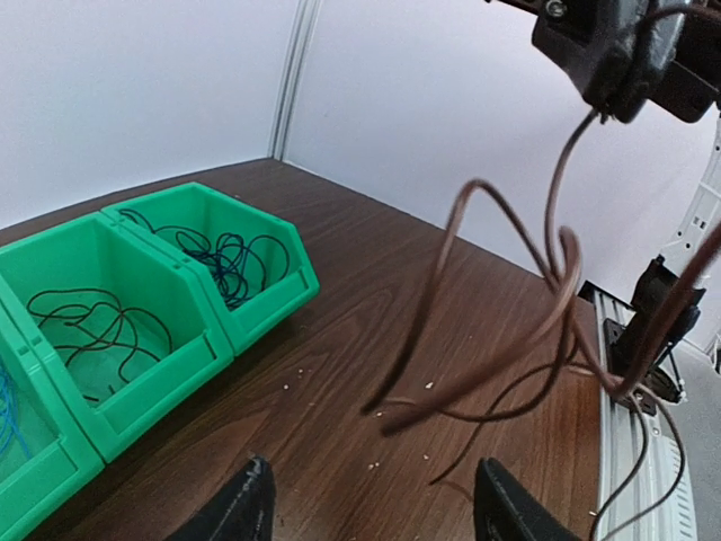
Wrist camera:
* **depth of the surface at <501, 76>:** 0.558 metres.
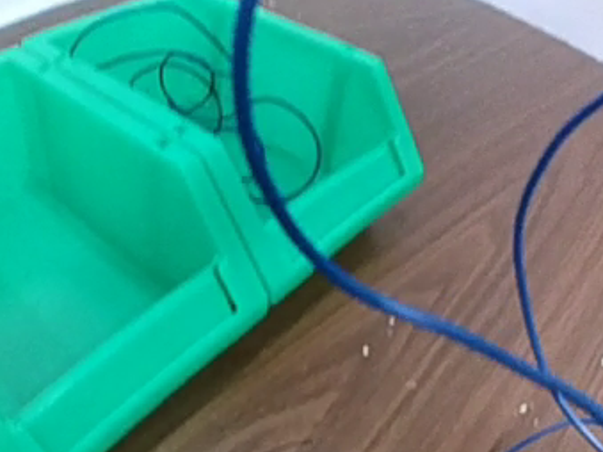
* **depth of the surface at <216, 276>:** 0.221 metres.
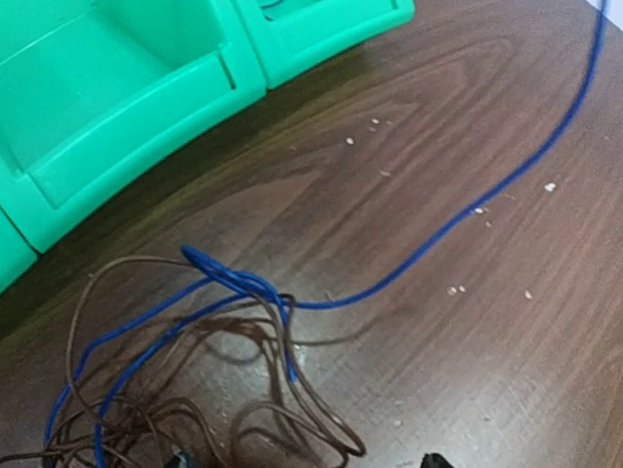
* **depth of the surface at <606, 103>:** 0.273 metres.
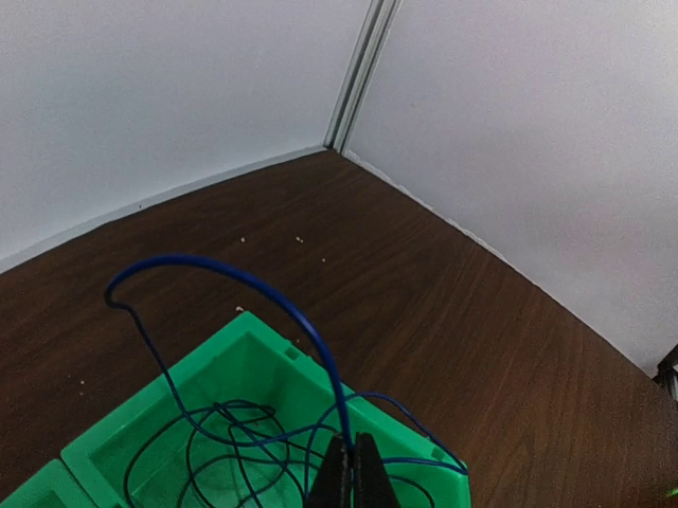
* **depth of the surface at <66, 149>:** 0.241 metres.
